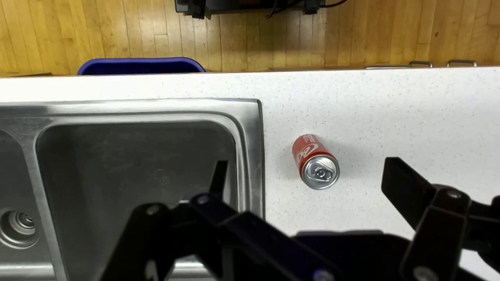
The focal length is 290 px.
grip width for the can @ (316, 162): 52mm
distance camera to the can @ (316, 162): 396mm
